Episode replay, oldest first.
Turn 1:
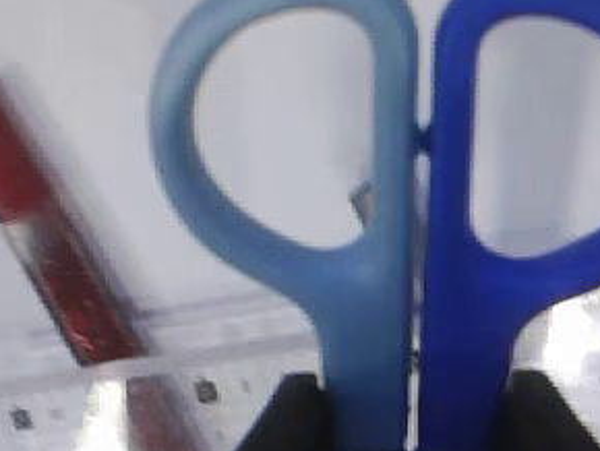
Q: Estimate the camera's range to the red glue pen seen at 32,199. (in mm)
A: Around 245 millimetres.
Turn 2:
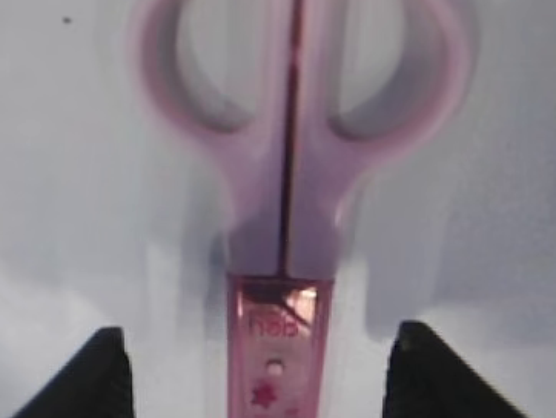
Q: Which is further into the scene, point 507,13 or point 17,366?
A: Point 17,366.
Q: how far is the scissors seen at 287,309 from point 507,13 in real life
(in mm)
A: Around 61 millimetres.
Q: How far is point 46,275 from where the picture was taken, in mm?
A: Around 137 millimetres.
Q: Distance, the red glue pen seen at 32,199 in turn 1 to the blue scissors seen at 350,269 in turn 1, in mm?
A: Around 155 millimetres.
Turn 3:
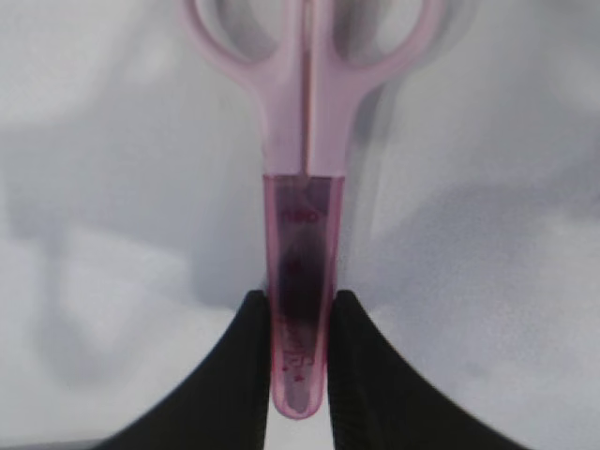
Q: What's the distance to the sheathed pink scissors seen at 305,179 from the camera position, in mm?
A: Around 106 millimetres.
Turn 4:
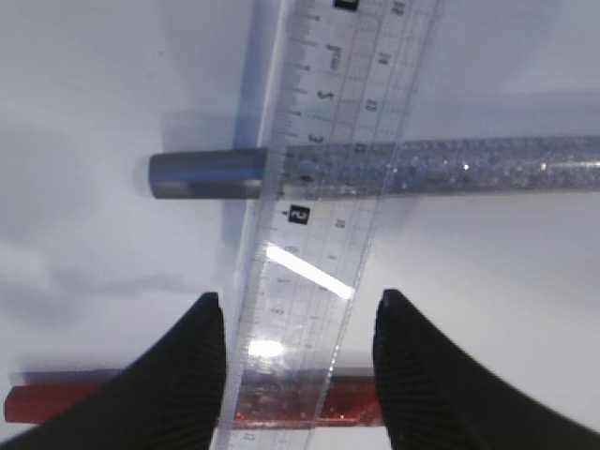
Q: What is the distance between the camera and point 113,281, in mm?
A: Around 142 millimetres.
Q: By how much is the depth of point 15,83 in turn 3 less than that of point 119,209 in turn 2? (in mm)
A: 27 millimetres.
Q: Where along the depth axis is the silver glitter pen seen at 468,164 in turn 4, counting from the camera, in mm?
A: Around 113 millimetres.
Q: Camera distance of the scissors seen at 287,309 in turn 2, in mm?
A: Around 132 millimetres.
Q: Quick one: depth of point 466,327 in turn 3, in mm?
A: Around 129 millimetres.
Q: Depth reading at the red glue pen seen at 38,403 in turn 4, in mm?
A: Around 151 millimetres.
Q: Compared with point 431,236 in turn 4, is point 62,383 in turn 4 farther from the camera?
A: Yep.
